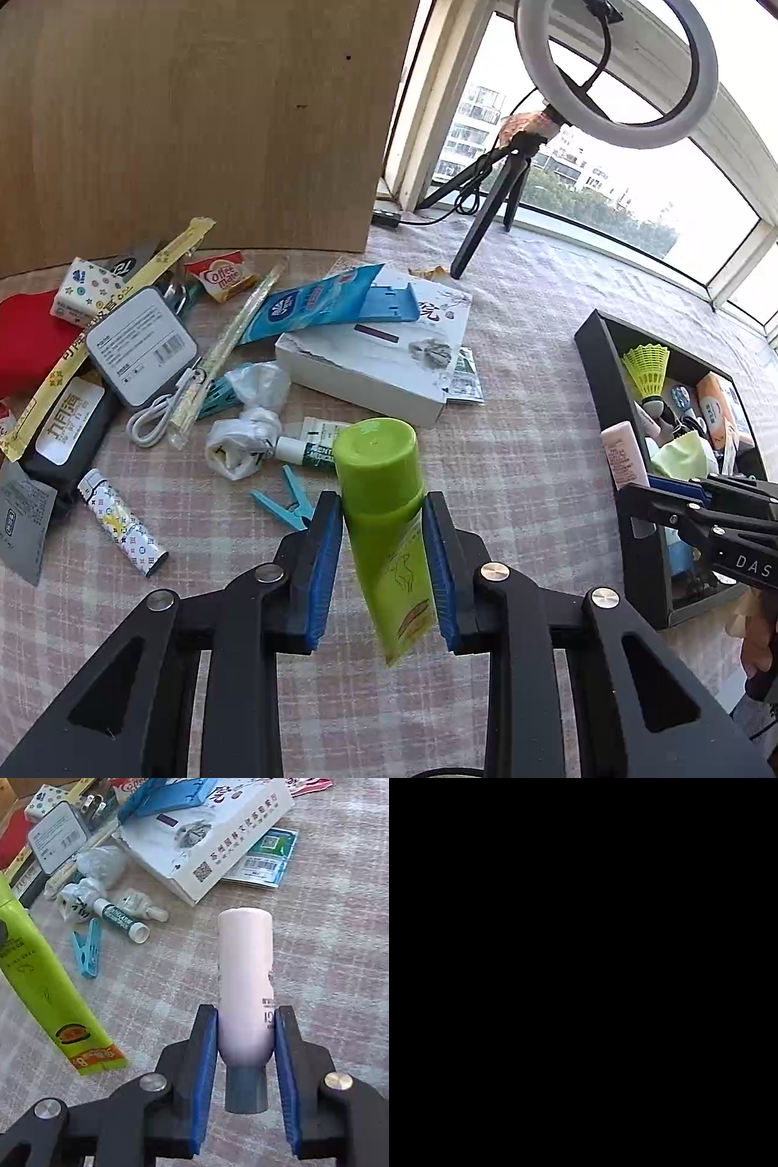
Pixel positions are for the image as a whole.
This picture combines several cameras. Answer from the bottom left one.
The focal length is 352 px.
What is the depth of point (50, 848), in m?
0.346
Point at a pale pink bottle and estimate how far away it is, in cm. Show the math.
Location: (244, 966)
Edges: (218, 1010), (274, 1010)
Size in pixels = 274 − 218 = 56 px
Physical size ≈ 1.9 cm
Distance = focal length × physical size / size in pixels = 352 × 1.9 / 56 = 11.9 cm
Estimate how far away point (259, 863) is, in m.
0.263
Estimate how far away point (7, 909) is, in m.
0.163
